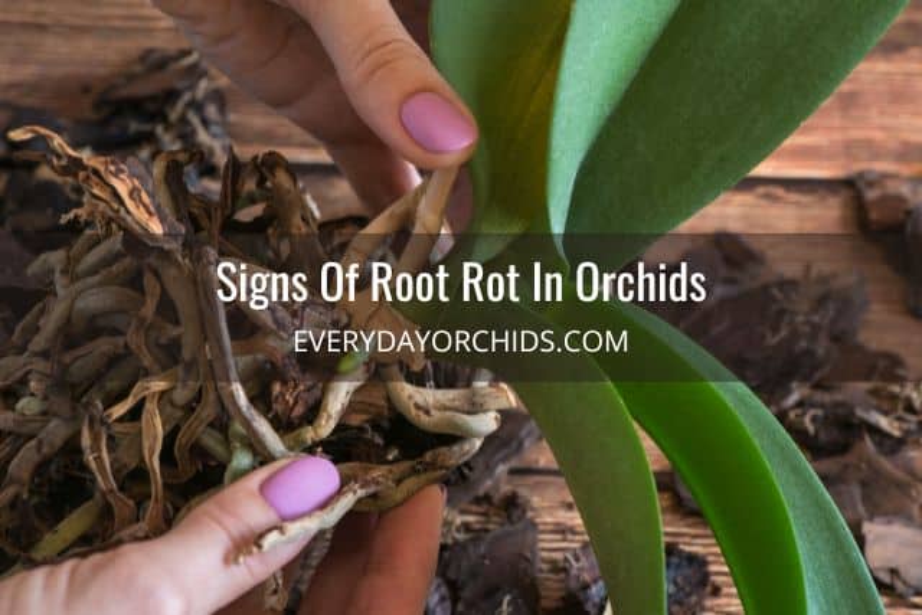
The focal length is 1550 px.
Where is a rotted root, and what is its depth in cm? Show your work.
Position in the image: (370, 493)
Edges: (238, 556), (480, 441)
Span in pixels = sqrt((480 - 238)^2 + (556 - 441)^2) = 268 px
Physical span: about 5.0 cm
Depth = focal length * physical span / span in pixels = 1550 * 5.0 / 268 = 28.9 cm
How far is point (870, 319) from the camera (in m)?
0.384
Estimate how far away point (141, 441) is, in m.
0.277
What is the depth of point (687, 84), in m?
0.275
